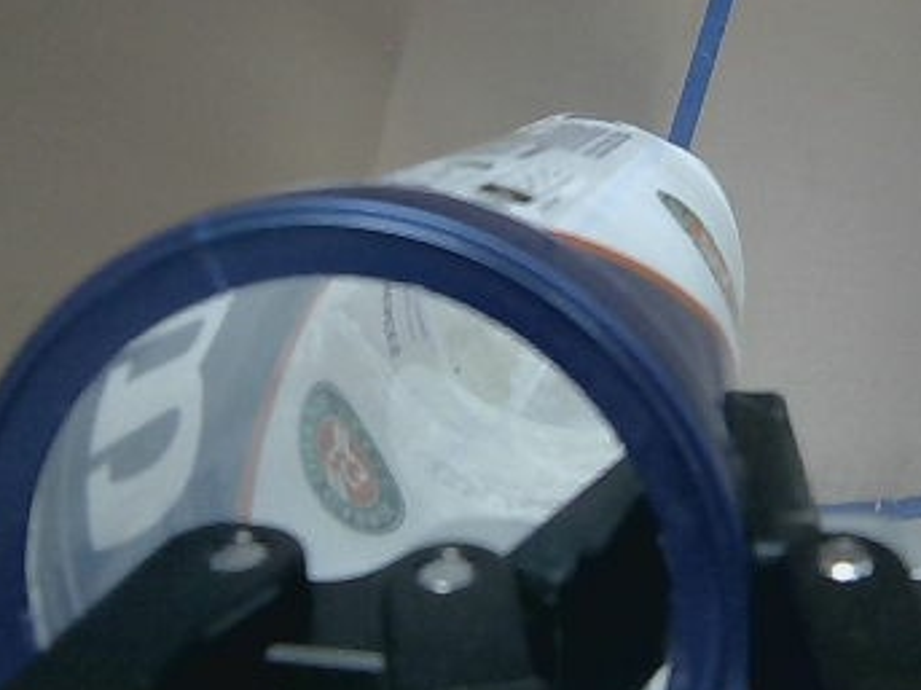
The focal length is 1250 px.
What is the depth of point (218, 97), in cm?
29.1
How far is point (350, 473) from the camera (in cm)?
18.7
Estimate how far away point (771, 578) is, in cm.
11.6
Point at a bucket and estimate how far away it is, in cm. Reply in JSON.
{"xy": [377, 371], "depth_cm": 19.2}
